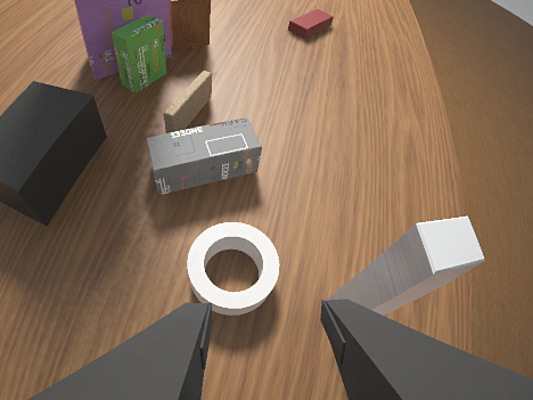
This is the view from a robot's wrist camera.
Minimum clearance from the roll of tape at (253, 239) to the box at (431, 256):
3.3cm
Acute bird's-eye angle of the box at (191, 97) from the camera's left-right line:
67 deg
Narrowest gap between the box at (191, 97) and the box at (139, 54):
4.5cm
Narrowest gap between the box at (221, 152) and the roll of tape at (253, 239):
4.0cm
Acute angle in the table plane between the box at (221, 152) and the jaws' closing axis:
19 deg
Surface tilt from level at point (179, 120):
90 deg
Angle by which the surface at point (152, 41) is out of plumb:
0 deg
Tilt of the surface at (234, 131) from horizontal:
0 deg
